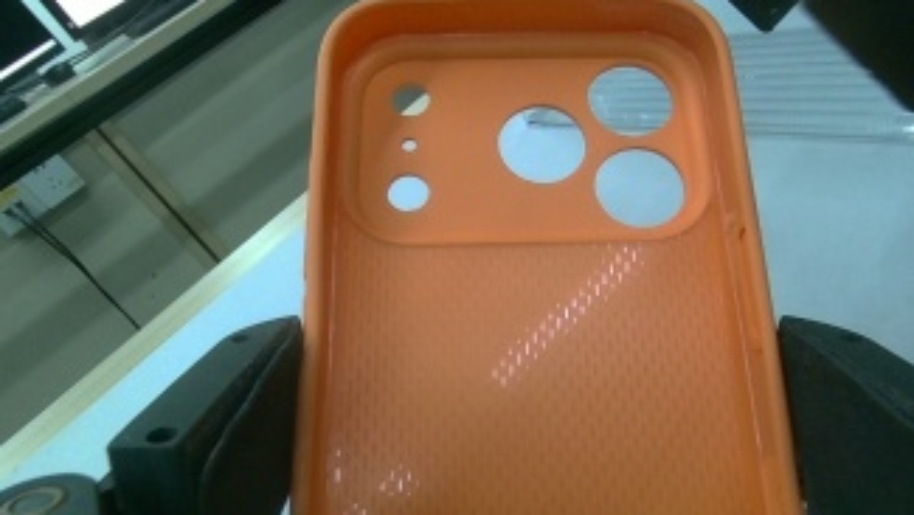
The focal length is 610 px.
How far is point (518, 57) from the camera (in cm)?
10.9
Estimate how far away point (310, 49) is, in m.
1.489
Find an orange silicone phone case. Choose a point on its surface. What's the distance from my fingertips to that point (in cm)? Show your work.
Where the fingertips would meet: pixel (531, 356), depth ~ 11.4 cm
Orange silicone phone case: pixel (546, 505), depth ~ 8.7 cm
Ahead = object depth - fingertip depth = 8.7 - 11.4 = -2.7 cm
Right of the fingertips ~ 0.0 cm
Down from the fingertips ~ 2.0 cm
Distance = sqrt(ahead**2 + right**2 + down**2) = sqrt((-2.7)**2 + 0.0**2 + 2.0**2) = 3.4 cm
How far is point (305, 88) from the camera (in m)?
1.507
